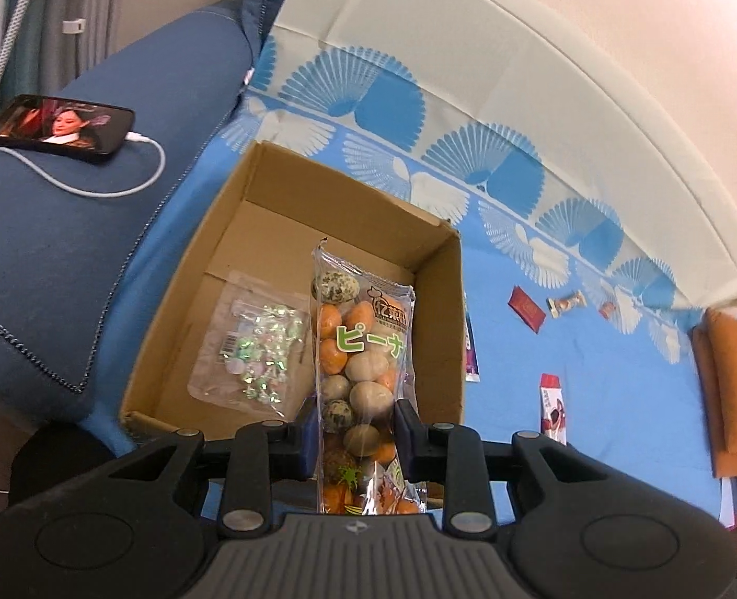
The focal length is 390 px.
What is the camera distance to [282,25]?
1.743ft

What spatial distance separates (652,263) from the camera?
2.779ft

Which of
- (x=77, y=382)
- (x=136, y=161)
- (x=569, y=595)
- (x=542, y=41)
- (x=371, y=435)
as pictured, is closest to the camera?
(x=569, y=595)

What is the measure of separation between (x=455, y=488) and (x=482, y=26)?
72.3 centimetres

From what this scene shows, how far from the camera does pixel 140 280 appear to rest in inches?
15.75

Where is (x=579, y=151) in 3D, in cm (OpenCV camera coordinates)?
(44.1, -31.1, 68.6)

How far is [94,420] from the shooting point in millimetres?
308

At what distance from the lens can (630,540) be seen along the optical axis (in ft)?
0.147

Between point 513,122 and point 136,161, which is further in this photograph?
point 513,122

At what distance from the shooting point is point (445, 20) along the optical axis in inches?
21.14

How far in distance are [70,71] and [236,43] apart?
0.437m

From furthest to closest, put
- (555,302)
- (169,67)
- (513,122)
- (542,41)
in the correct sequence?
(555,302)
(513,122)
(542,41)
(169,67)

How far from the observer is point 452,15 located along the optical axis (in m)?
0.530

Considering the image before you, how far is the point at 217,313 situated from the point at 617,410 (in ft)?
2.444

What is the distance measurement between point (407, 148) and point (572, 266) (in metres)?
0.472

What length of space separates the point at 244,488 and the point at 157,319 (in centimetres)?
24.0

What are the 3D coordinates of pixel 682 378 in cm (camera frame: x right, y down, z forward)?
(93.4, 22.2, 85.6)

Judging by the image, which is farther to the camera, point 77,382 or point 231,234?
point 231,234

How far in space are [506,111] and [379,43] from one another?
0.268 m

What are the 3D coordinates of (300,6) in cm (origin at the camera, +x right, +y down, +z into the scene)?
(-11.0, -49.6, 51.0)

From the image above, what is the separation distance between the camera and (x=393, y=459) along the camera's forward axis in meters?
0.143

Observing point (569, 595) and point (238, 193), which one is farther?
point (238, 193)

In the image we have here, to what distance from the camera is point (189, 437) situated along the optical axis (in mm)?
88
